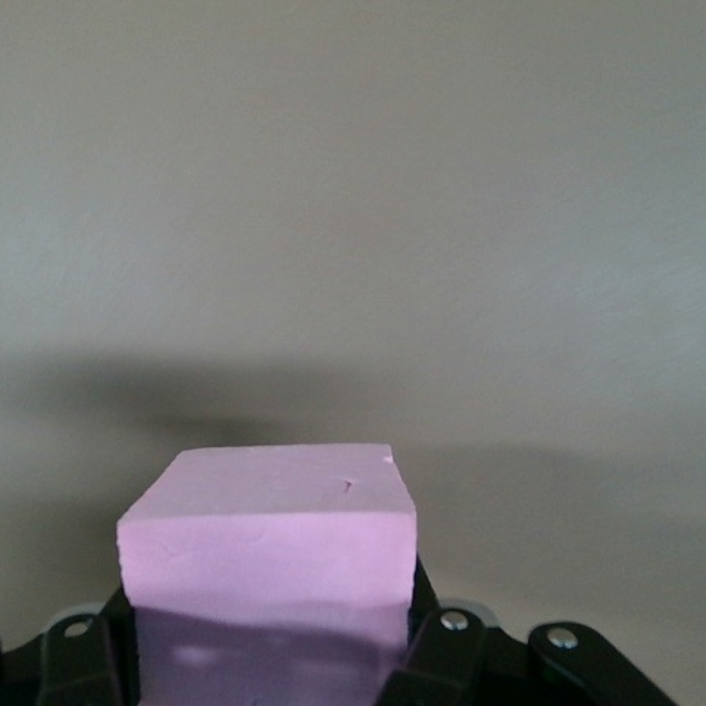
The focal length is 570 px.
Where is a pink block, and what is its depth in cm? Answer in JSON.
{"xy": [268, 555], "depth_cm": 12.5}
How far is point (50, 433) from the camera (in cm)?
32.6
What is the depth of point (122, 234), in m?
0.315
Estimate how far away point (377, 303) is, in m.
0.291
